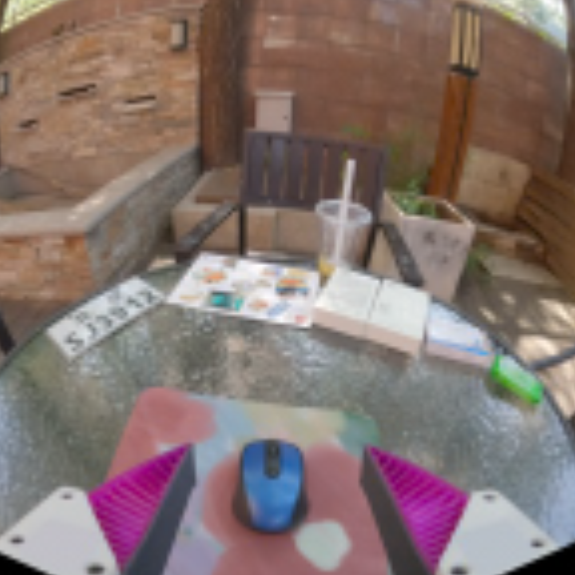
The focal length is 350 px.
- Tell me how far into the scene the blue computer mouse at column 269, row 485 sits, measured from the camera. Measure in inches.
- The blue computer mouse at column 269, row 485 sits about 9.5 inches away.
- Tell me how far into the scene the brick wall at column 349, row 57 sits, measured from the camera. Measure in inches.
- The brick wall at column 349, row 57 sits about 102.0 inches away.
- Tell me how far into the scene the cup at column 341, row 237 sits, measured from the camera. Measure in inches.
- The cup at column 341, row 237 sits about 20.8 inches away.
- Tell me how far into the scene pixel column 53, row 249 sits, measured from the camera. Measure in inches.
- Pixel column 53, row 249 sits about 56.3 inches away.
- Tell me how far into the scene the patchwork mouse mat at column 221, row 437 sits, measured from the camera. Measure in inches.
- The patchwork mouse mat at column 221, row 437 sits about 12.3 inches away.
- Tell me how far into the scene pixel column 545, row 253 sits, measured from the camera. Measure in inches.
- Pixel column 545, row 253 sits about 103.5 inches away.
